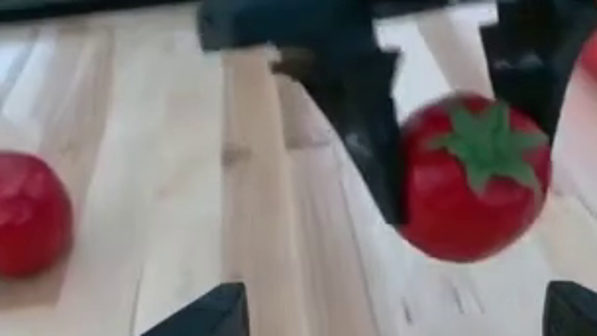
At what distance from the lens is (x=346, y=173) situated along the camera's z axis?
0.416 m

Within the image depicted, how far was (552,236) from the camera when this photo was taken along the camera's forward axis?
13.81 inches

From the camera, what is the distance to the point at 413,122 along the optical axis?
24.6cm

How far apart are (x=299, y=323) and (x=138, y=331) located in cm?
8.3

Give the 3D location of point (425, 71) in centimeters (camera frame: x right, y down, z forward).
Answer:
(10.3, -7.7, 51.6)

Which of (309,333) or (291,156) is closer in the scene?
(309,333)

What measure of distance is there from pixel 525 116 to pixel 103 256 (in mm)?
247

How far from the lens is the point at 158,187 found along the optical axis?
1.393ft

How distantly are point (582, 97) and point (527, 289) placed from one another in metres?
0.206

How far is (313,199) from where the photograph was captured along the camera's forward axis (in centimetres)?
39.9

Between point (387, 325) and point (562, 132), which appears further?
point (562, 132)

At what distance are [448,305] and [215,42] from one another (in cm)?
18.1

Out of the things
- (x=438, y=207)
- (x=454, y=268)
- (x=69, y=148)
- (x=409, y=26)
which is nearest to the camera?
(x=438, y=207)

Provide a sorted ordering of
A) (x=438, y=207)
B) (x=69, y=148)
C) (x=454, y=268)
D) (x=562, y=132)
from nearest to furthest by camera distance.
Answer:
(x=438, y=207) → (x=454, y=268) → (x=562, y=132) → (x=69, y=148)

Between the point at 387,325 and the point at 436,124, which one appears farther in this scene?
the point at 387,325

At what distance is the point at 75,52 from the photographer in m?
0.615

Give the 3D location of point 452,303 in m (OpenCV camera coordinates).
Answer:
(0.079, 0.069, 0.319)

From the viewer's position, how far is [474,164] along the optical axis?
23.2 cm

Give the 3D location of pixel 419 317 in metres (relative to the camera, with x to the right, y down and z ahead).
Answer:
(0.061, 0.075, 0.314)

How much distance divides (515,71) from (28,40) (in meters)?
0.528

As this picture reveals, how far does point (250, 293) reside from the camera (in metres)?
0.340

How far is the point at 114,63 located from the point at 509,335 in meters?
0.427

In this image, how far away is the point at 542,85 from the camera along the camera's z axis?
0.852 feet
